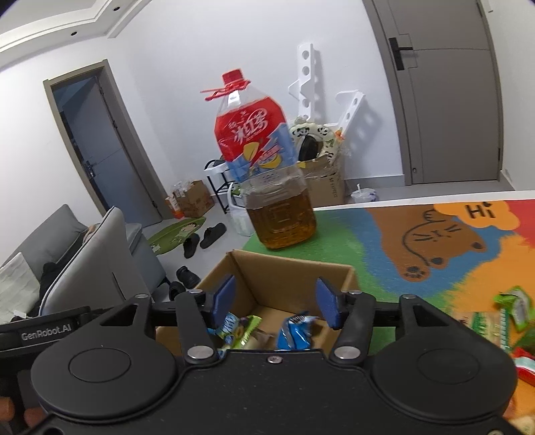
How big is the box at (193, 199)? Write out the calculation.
Physical size ≈ 30.7 cm
Edge pixels: (186, 190), (205, 213)
Apparent size = √((205 - 186)² + (213 - 190)²) = 30 px
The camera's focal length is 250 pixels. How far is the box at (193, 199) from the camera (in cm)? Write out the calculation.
Distance from the camera = focal length · physical size / apparent size = 250 · 30.7 / 30 = 255.8 cm
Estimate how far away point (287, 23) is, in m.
1.343
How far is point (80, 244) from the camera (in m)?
1.481
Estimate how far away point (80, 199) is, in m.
1.733
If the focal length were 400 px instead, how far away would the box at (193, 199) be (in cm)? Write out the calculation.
Distance from the camera = focal length · physical size / apparent size = 400 · 30.7 / 30 = 409.3 cm
